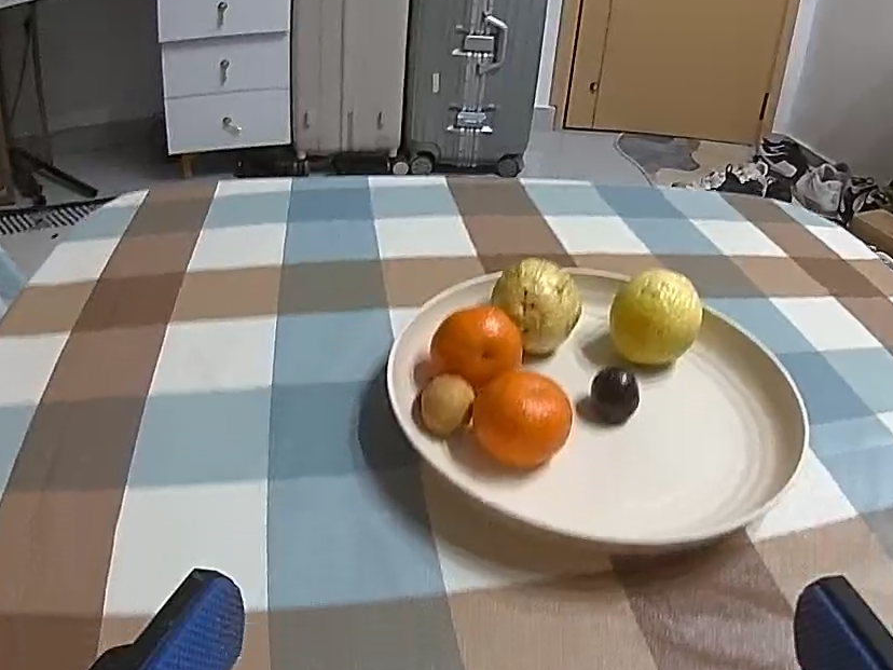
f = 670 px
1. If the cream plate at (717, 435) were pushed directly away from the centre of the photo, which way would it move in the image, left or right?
right
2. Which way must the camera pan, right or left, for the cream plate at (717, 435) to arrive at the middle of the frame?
right
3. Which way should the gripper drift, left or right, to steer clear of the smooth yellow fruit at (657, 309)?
left
